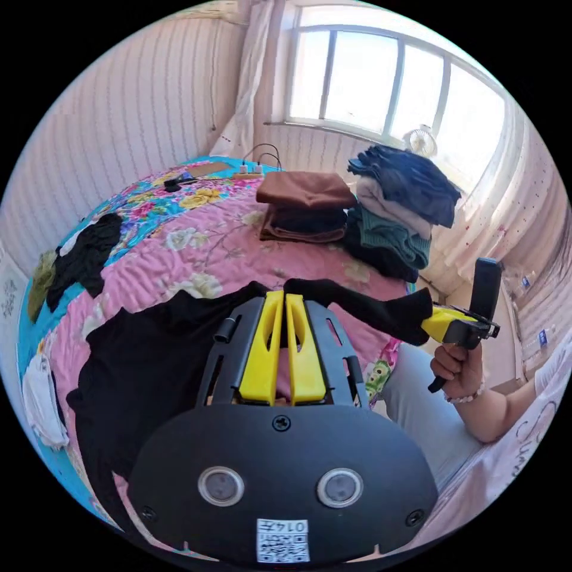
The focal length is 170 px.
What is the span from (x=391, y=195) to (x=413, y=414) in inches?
20.64

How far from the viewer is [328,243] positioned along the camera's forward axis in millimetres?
543

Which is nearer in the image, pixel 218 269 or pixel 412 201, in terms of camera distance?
pixel 412 201

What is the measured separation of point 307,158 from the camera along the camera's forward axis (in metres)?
1.315

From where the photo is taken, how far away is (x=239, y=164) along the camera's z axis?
102.8 centimetres

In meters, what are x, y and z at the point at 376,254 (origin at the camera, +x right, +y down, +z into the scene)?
(0.260, -0.111, 0.452)

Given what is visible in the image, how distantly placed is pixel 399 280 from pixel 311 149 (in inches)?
59.11

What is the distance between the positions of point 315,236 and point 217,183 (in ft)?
2.418

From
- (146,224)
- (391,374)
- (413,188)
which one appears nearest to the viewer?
(413,188)

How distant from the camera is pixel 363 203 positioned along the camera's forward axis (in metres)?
0.416

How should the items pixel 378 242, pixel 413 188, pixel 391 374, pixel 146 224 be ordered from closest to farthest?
1. pixel 413 188
2. pixel 391 374
3. pixel 378 242
4. pixel 146 224

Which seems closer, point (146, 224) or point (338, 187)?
point (338, 187)

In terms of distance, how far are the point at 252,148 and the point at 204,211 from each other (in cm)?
153.6

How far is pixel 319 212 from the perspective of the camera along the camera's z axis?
47.2cm

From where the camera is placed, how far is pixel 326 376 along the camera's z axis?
0.066 metres

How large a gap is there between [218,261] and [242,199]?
16.06 inches

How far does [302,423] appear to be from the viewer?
0.045m

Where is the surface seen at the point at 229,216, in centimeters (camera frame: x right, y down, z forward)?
(-23.1, -28.8, 58.4)

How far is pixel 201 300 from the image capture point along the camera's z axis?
0.368 meters

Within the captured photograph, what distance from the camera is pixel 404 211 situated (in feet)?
1.160

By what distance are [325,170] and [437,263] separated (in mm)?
1365

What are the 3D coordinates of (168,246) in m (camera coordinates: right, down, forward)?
(-0.402, -0.150, 0.461)
